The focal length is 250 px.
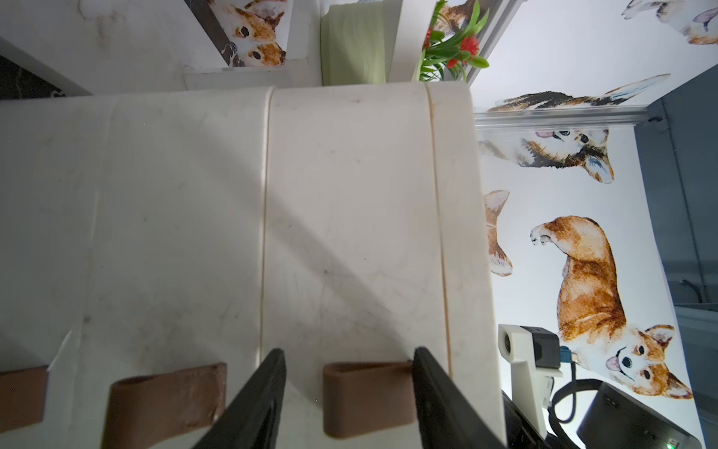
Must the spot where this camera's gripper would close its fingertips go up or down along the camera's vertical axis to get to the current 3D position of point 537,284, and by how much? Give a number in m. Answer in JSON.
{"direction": "down", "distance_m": 0.100}

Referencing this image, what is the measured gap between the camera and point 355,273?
0.324 feet

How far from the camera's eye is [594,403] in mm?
257

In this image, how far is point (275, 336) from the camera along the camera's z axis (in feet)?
0.318

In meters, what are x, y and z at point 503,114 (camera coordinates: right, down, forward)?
(0.410, -0.266, 0.676)

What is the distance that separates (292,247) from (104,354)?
85 mm

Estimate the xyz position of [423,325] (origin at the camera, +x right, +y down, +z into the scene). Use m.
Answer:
(0.027, 0.037, 0.094)

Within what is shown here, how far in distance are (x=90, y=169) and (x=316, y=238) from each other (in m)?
0.105

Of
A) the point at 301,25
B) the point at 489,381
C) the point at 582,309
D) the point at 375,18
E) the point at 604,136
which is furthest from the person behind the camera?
the point at 604,136

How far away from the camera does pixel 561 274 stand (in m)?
0.627

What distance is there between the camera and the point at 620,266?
0.624 m

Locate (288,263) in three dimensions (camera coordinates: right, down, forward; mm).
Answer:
(-25, 16, 101)

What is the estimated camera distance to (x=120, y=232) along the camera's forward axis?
10.6cm

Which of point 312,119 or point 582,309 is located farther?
point 582,309

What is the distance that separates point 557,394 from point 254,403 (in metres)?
0.332

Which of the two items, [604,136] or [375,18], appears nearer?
[375,18]

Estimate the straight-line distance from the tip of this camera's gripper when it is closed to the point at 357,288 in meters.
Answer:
0.026

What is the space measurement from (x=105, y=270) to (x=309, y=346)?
3.57 inches

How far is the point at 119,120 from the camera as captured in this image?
11.3cm

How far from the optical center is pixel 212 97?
11.3 centimetres

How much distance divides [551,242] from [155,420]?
80.5cm

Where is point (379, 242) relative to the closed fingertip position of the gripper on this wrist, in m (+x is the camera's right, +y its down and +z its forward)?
(0.011, -0.042, 0.005)

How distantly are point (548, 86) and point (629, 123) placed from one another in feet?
1.056

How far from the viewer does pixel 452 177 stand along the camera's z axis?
10.1 centimetres

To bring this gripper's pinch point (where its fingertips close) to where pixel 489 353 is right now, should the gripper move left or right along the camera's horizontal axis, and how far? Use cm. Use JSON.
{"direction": "right", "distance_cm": 5.0}

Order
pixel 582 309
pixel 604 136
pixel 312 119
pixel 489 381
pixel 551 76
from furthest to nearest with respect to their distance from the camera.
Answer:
pixel 604 136, pixel 582 309, pixel 551 76, pixel 312 119, pixel 489 381
